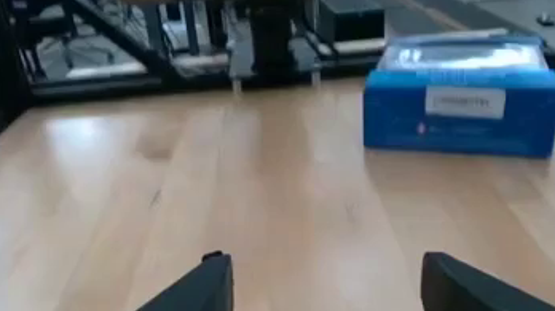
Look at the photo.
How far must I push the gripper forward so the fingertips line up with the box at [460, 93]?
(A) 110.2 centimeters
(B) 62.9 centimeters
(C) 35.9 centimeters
C
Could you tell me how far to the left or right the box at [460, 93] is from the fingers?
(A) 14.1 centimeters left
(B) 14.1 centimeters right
B
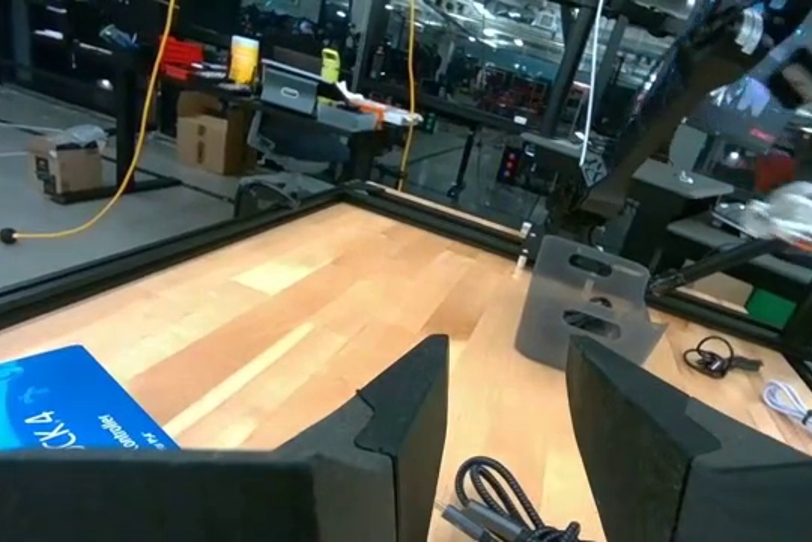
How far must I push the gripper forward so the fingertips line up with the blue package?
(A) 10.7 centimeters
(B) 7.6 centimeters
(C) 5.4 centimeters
B
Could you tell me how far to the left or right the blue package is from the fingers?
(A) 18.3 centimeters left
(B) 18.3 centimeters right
A
